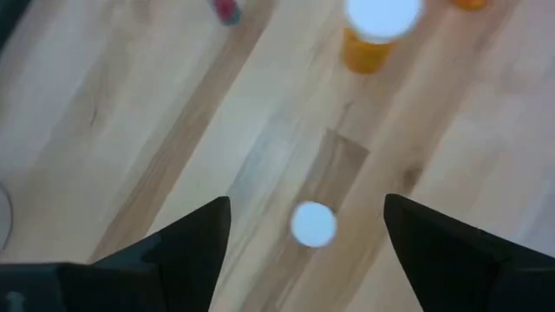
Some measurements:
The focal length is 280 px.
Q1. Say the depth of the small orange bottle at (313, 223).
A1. 6.7 inches

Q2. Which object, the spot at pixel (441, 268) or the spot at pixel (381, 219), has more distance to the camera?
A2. the spot at pixel (381, 219)

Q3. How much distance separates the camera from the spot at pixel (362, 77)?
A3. 9.3 inches

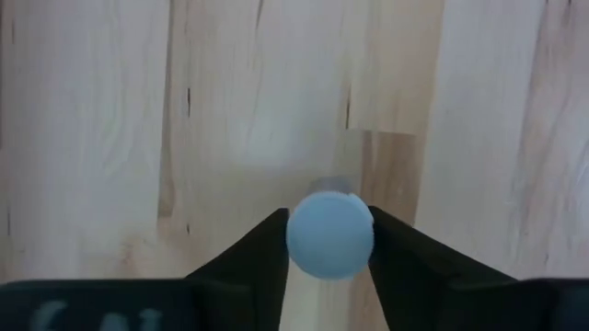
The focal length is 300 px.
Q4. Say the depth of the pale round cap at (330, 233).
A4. 3.4 inches

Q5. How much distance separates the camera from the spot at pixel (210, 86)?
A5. 5.9 inches

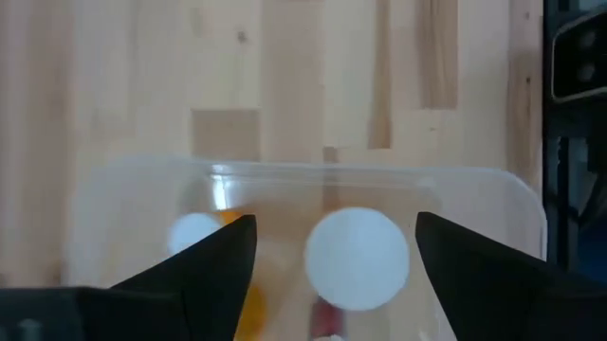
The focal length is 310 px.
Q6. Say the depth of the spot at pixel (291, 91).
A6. 8.0 inches

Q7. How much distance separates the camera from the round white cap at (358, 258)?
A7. 5.0 inches

